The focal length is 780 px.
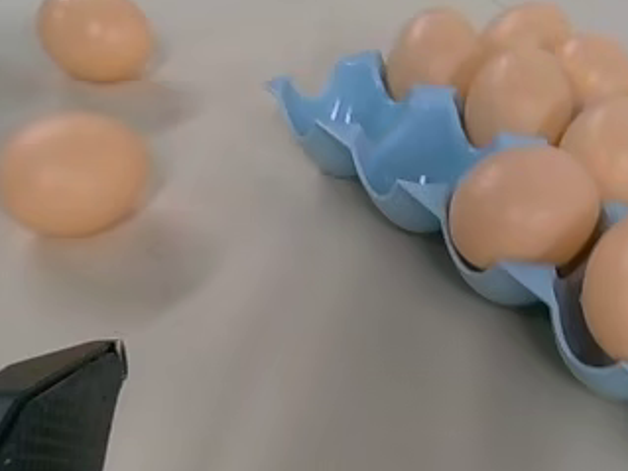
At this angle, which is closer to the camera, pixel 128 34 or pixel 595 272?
pixel 595 272

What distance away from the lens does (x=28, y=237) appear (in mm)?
276

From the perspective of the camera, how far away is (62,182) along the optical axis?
0.253 metres

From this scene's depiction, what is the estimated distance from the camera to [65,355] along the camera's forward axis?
3.62 inches

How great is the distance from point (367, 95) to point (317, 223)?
62mm

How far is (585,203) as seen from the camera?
9.29 inches

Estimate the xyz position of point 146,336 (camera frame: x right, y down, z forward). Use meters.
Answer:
(-0.051, 0.031, 0.242)

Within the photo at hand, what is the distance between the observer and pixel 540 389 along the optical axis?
0.759ft

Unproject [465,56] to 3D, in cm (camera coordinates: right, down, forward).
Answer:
(6.1, -7.2, 32.1)

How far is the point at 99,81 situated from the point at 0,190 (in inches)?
4.21

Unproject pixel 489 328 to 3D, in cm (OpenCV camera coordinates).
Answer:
(5.7, 3.0, 25.1)

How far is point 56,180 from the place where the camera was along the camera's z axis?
25.3 centimetres

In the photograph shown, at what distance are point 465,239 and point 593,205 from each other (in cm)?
4.0

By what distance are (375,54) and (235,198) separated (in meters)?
0.085

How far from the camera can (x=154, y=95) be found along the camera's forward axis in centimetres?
35.9

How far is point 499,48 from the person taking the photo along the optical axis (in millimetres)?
331

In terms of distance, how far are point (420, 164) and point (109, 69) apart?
14.6cm

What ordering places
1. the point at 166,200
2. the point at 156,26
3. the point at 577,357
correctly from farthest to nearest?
the point at 156,26
the point at 166,200
the point at 577,357

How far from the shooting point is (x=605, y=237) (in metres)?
0.224

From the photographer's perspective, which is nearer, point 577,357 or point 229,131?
point 577,357

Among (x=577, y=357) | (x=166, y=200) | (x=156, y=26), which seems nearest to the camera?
(x=577, y=357)

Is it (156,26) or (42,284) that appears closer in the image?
(42,284)

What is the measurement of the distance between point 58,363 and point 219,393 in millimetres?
138
